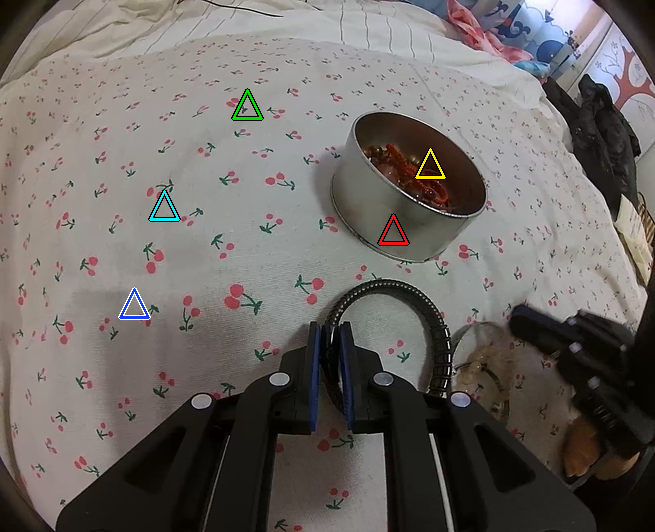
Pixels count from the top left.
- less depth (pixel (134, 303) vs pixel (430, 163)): pixel (134, 303)
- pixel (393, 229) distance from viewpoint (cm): 13
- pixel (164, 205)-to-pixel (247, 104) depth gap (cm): 4
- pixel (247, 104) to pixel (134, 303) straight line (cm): 17
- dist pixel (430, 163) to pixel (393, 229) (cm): 9
